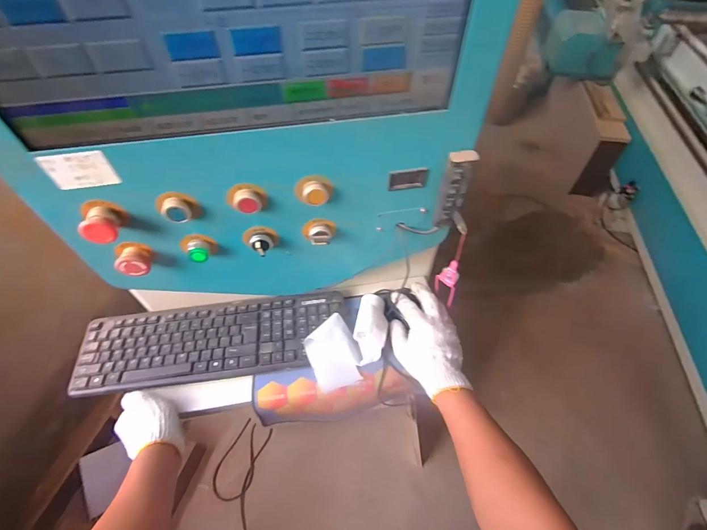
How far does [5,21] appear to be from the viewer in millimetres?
255

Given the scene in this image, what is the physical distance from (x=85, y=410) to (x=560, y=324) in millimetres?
2140

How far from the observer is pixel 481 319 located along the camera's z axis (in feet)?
6.07

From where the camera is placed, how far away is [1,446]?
1.10 m

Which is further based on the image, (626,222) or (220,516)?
(626,222)

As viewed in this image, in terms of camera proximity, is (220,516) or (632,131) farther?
(632,131)

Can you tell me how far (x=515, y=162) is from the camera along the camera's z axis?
238.2 cm

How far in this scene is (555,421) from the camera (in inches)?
61.07

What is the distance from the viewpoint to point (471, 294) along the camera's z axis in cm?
194.3

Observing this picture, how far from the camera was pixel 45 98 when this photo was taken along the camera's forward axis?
296mm

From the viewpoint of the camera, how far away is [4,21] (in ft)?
0.83

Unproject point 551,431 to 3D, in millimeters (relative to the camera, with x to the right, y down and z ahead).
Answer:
(881, 743, 1535)

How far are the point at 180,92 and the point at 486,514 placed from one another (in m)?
0.52

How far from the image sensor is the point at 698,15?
1.46 metres

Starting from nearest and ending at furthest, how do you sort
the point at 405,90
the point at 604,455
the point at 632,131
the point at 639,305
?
1. the point at 405,90
2. the point at 604,455
3. the point at 639,305
4. the point at 632,131

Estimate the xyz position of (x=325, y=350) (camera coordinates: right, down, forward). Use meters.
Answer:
(-0.045, 0.135, 0.544)

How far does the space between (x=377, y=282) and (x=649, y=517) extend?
146.2 centimetres

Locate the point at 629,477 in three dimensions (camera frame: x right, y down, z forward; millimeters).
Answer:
(1066, 821, 1330)

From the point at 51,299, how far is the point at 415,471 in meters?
1.48

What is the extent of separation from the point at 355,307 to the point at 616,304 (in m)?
1.66

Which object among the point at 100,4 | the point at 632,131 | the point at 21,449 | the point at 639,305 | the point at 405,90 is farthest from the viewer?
the point at 632,131

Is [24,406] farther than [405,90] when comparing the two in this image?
Yes

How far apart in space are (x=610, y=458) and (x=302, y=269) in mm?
1593
